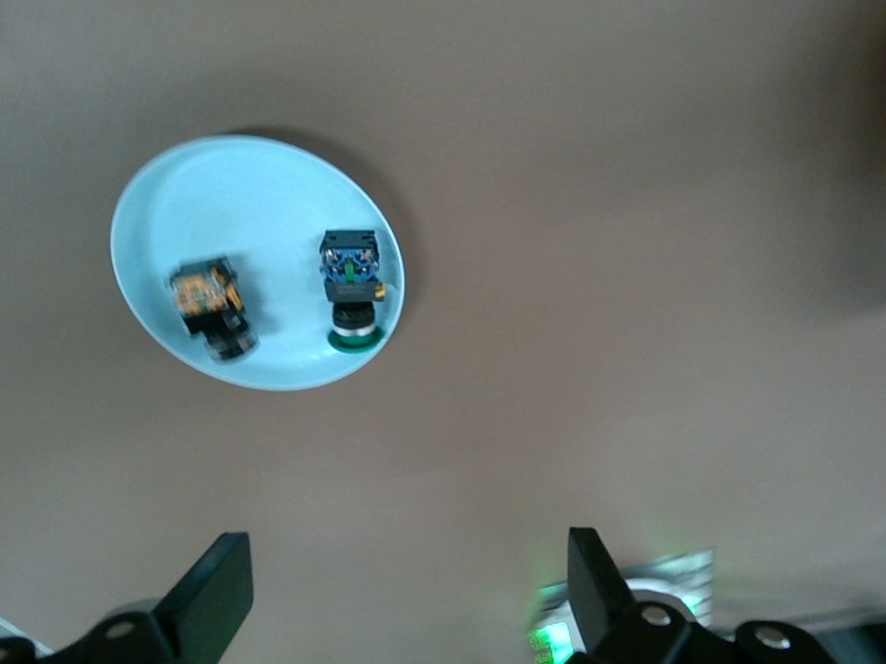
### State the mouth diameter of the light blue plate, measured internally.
About 18 cm.

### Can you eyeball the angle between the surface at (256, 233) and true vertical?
About 89 degrees.

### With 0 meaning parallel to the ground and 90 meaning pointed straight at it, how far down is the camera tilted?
About 56 degrees.

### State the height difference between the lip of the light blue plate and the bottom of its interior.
About 2 cm.

